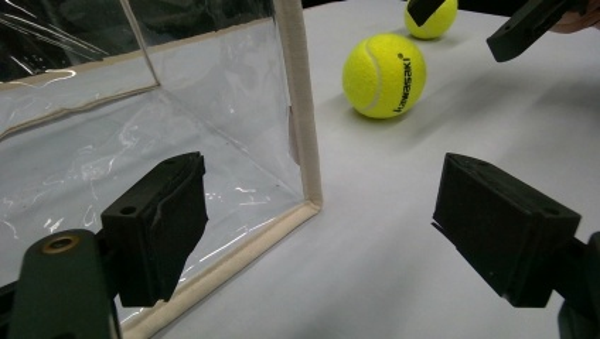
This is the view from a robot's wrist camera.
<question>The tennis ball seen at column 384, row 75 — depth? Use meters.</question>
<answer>0.228 m</answer>
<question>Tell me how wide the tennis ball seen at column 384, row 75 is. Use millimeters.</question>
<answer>63 mm</answer>
